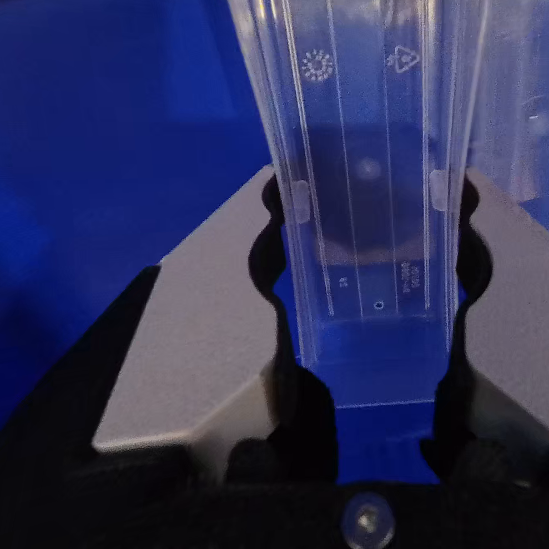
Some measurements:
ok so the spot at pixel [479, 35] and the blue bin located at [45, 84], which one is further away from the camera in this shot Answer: The blue bin located at [45, 84] is further.
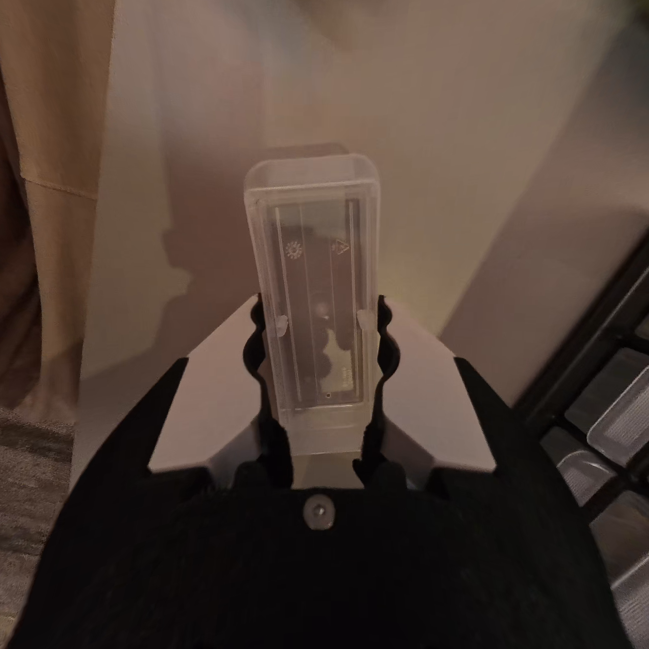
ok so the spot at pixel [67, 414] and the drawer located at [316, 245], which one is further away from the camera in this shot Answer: The spot at pixel [67, 414] is further.
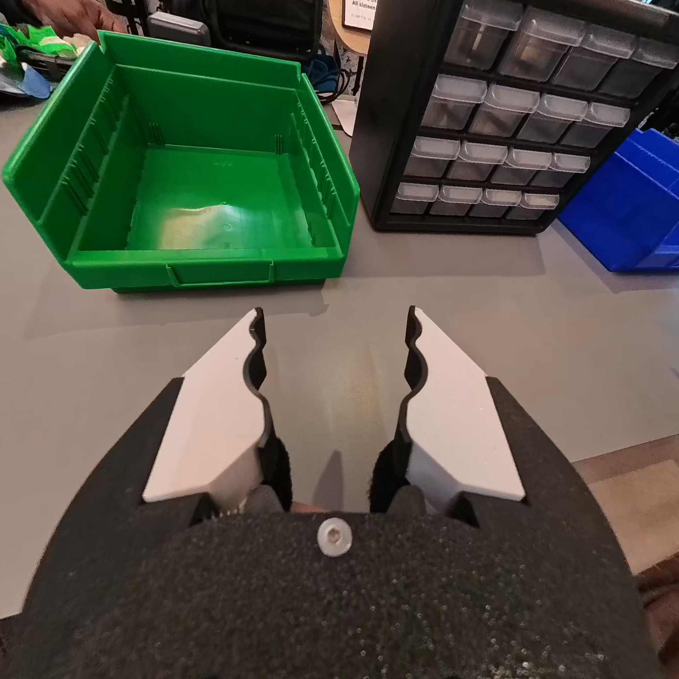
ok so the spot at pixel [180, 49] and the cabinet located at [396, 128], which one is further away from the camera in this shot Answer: The spot at pixel [180, 49] is further.
